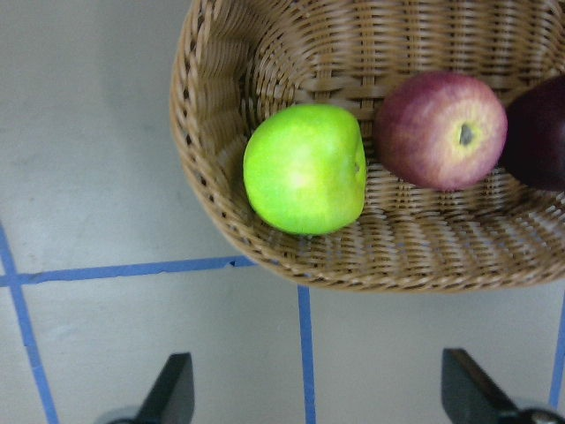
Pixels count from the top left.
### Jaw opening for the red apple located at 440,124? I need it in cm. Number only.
7.9

